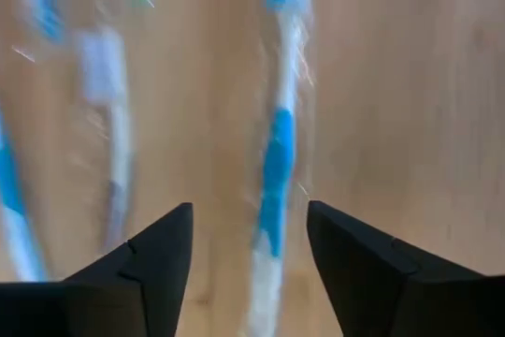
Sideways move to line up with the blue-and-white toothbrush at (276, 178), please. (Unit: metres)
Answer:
0.01 metres right
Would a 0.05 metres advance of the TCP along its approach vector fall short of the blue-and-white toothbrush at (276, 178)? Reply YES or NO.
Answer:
NO
